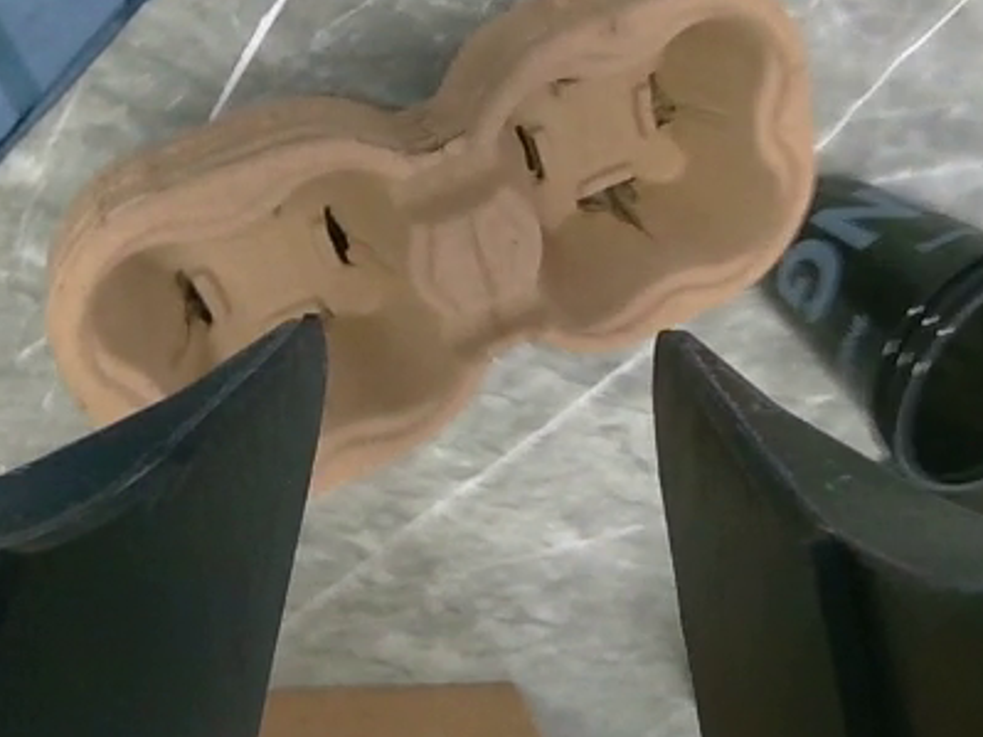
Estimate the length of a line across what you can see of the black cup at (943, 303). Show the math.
Physical size ≈ 7.3 cm
Edges: (881, 435), (978, 230)
Size in pixels = √((978 − 881)² + (435 − 230)²) = 227 px
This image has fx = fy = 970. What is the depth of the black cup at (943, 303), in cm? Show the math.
Depth = focal length × physical size ÷ size in pixels = 970 × 7.3 ÷ 227 = 31.2 cm
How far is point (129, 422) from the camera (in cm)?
10.1
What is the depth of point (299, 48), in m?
0.290
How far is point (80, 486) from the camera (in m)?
0.083
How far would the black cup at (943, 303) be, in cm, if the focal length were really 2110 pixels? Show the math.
Depth = focal length × physical size ÷ size in pixels = 2110 × 7.3 ÷ 227 = 67.9 cm
